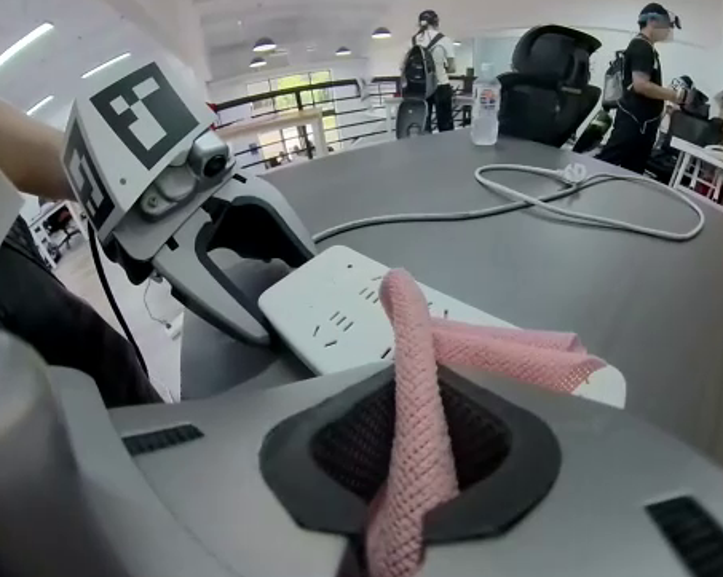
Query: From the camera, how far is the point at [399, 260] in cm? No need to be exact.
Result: 23 cm
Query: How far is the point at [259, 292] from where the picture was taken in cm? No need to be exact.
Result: 23 cm
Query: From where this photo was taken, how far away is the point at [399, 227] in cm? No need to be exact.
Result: 27 cm
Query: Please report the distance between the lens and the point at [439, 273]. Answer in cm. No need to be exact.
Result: 20 cm
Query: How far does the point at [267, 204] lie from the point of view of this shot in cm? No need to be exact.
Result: 19 cm
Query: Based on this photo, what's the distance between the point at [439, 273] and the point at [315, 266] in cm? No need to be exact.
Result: 11 cm
